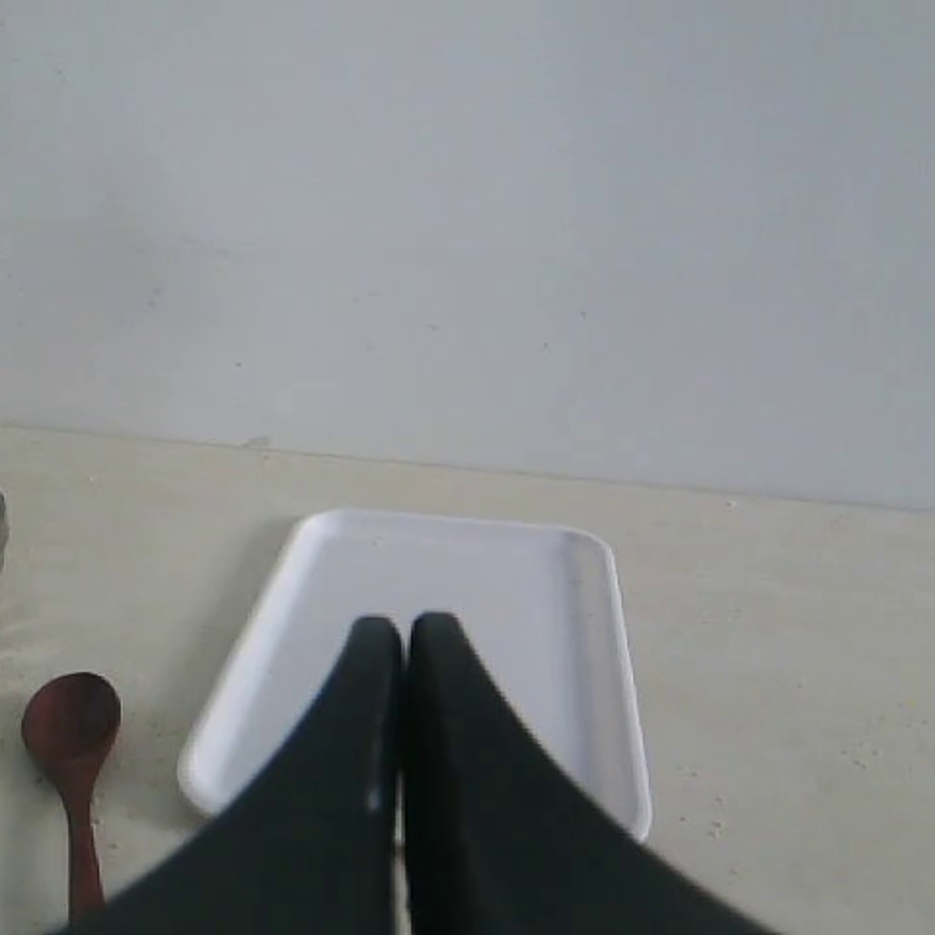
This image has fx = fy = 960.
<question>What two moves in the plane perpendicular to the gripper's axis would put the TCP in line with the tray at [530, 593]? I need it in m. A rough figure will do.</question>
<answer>0.07 to the right, then 0.21 down</answer>
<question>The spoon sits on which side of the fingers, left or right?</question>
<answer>left</answer>
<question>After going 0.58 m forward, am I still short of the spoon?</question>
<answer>no</answer>
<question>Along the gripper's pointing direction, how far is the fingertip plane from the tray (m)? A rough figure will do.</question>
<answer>0.38</answer>
